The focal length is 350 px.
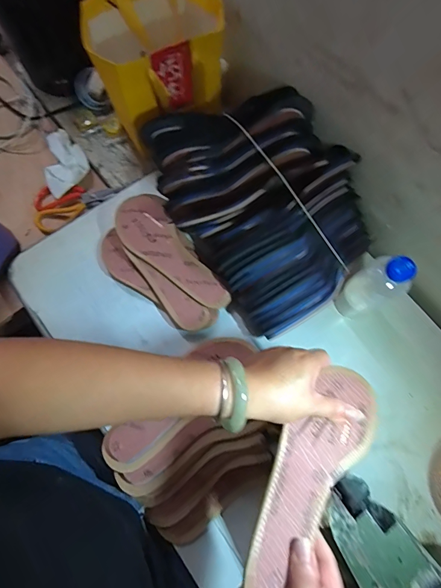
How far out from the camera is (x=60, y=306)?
592mm

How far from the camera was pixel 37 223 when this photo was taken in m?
0.675

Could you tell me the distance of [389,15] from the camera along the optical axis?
0.380 m

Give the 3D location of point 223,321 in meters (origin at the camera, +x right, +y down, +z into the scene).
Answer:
(0.004, 0.044, 0.574)

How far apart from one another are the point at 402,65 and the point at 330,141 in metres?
0.148

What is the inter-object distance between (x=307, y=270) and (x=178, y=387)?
27.6 cm

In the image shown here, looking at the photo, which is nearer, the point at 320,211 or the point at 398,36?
the point at 398,36

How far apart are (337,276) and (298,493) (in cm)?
29.6

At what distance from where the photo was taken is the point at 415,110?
412 mm

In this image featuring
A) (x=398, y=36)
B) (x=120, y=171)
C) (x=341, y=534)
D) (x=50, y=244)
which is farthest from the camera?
(x=120, y=171)

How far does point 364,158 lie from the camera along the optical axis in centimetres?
51.5

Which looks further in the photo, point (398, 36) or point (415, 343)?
point (415, 343)

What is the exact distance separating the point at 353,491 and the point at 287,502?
68 millimetres

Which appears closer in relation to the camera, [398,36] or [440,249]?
[398,36]

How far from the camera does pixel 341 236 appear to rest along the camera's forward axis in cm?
54.2

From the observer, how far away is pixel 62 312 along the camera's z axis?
0.592 meters

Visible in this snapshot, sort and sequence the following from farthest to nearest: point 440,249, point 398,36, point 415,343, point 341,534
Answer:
point 415,343 > point 440,249 > point 398,36 > point 341,534

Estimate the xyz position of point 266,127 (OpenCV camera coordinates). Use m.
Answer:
(0.067, -0.241, 0.513)

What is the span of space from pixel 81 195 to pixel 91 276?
7.44 inches

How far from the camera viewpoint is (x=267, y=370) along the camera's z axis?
1.141 feet

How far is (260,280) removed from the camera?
50.0 centimetres

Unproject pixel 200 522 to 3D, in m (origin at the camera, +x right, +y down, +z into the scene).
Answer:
(-0.028, 0.313, 0.486)

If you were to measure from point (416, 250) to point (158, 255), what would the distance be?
0.394 metres
